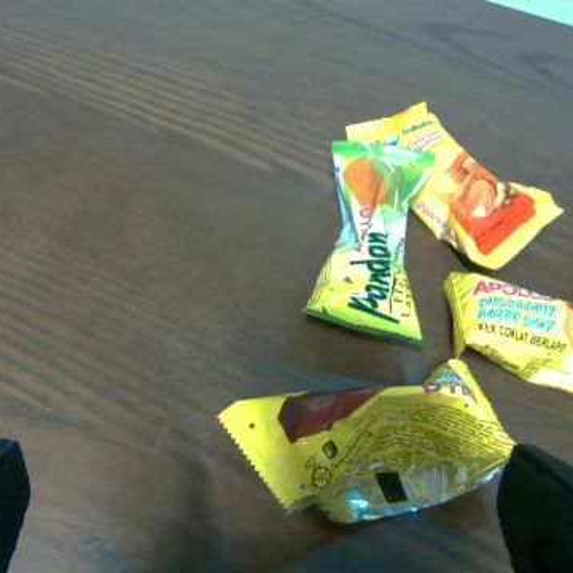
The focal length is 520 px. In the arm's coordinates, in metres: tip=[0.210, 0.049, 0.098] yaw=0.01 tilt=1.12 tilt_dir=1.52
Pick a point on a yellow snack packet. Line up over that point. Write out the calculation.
Yellow snack packet: at (371, 452)
Going straight down, the gripper lands at: (213, 571)
Error right in the image ≈ 0.051 m
Error up in the image ≈ 0.033 m
Image right, in the arm's axes = (cos(yaw), sin(yaw)) = (cos(0.01), sin(0.01)) = (1.000, 0.010)
Image up, in the arm's axes = (-sin(yaw), cos(yaw)) = (-0.010, 1.000)
Move = error right · image right + error up · image up = 0.051 · (1.000, 0.010) + 0.033 · (-0.010, 1.000) = (0.051, 0.034) m
Goal = tip + move = (0.210, 0.049) + (0.051, 0.034) = (0.261, 0.083) m
Length of the move = √(0.051² + 0.034²) = 0.061 m
Already lined up (within 0.02 m)? 0.061 ≥ 0.02, so no
